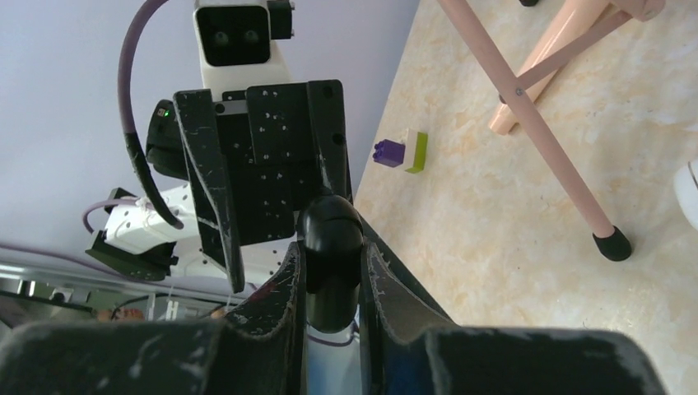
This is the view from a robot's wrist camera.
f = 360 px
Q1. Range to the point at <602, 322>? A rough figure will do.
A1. approx. 11 inches

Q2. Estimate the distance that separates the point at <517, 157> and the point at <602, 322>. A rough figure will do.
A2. approx. 8 inches

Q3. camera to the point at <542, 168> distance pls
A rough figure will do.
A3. approx. 14 inches

